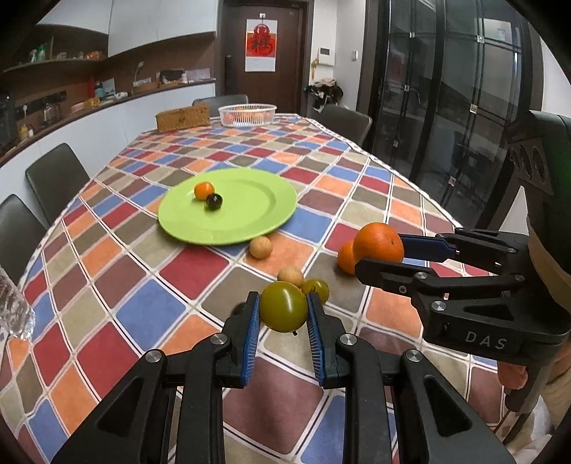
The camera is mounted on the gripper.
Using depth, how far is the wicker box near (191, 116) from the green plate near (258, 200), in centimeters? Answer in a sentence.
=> The vector from the wicker box near (191, 116) to the green plate near (258, 200) has a length of 78 centimeters.
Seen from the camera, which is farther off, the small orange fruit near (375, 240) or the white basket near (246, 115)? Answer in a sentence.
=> Of the small orange fruit near (375, 240) and the white basket near (246, 115), the more remote from the camera is the white basket.
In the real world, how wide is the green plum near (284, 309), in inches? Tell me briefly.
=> The green plum near (284, 309) measures 1 inch across.
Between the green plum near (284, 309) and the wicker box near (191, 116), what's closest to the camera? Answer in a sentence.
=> Between the green plum near (284, 309) and the wicker box near (191, 116), the one that comes first in depth is the green plum.
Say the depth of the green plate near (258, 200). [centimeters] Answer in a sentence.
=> In this image, the depth of the green plate near (258, 200) is roughly 35 centimeters.
